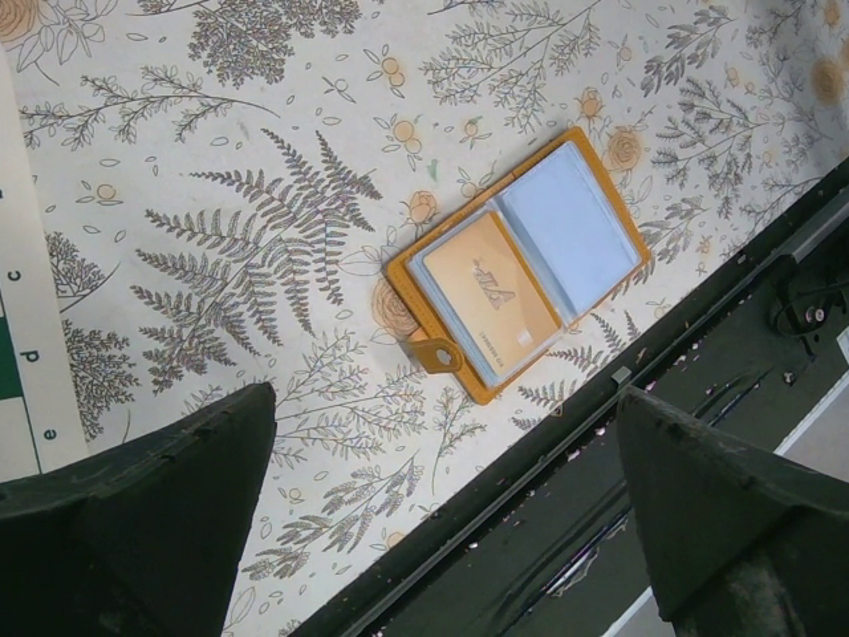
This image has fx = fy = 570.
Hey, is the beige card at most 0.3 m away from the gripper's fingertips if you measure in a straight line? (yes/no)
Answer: yes
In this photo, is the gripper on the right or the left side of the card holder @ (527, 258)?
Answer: left
